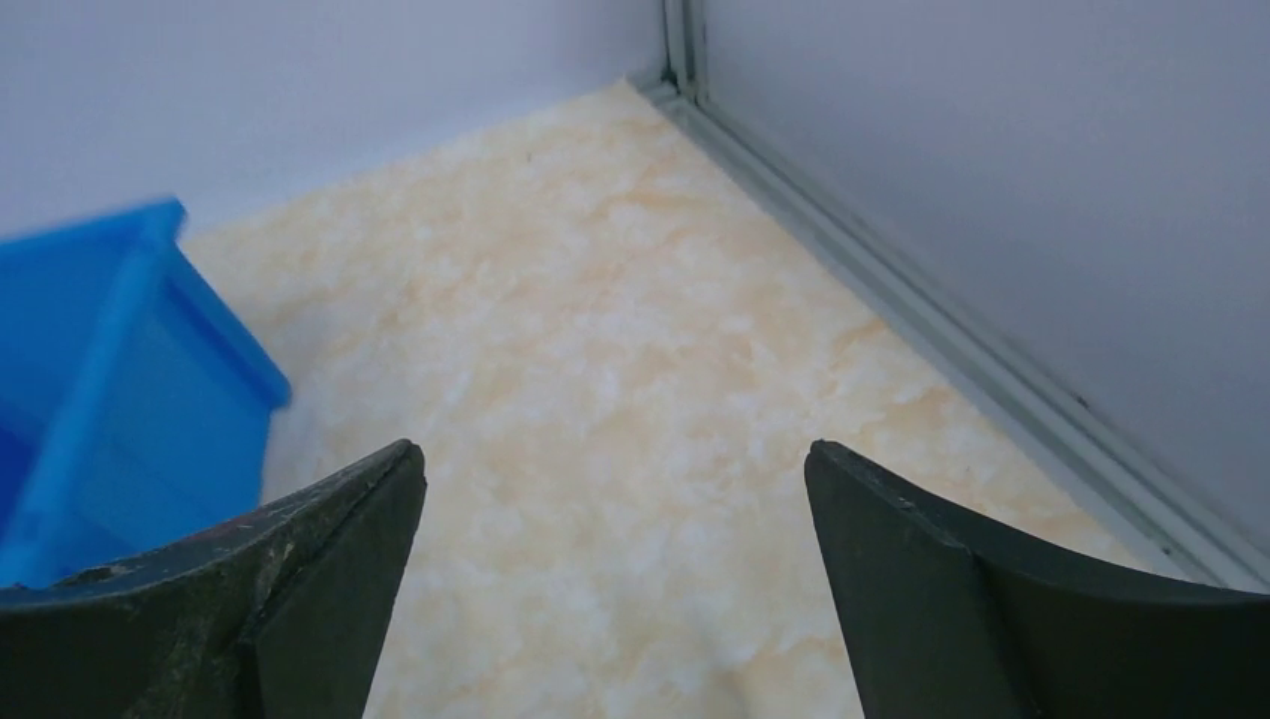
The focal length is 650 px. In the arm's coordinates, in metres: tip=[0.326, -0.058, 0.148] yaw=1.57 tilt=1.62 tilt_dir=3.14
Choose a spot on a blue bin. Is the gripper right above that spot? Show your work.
Blue bin: at (143, 385)
Spot straight below the gripper: (678, 656)
Offset right in the picture ≈ -0.195 m
Offset up in the picture ≈ 0.077 m
Picture right, in the arm's axes = (cos(yaw), sin(yaw)) = (cos(1.57), sin(1.57)) = (0.001, 1.000)
Picture up, in the arm's axes = (-sin(yaw), cos(yaw)) = (-1.000, 0.001)
Move = offset right × picture right + offset up × picture up = -0.195 × (0.001, 1.000) + 0.077 × (-1.000, 0.001) = (-0.077, -0.195) m
Goal = tip + move = (0.326, -0.058) + (-0.077, -0.195) = (0.249, -0.253) m
Distance to move = √((-0.077)² + (-0.195)²) = 0.210 m
Lined up (within 0.02 m)? 0.210 ≥ 0.02, so no
